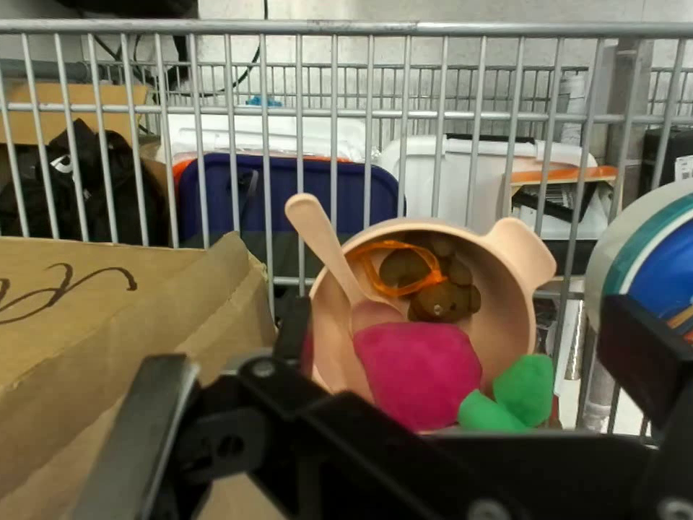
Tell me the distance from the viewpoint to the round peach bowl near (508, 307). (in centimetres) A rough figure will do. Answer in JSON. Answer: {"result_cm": 27}
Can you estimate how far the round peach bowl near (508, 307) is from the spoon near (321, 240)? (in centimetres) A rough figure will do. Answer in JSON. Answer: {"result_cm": 10}
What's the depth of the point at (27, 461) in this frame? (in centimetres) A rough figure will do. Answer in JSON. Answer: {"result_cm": 16}
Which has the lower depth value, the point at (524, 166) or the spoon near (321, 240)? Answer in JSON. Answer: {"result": "spoon near (321, 240)"}
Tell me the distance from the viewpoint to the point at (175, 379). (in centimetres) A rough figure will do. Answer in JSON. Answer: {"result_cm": 11}
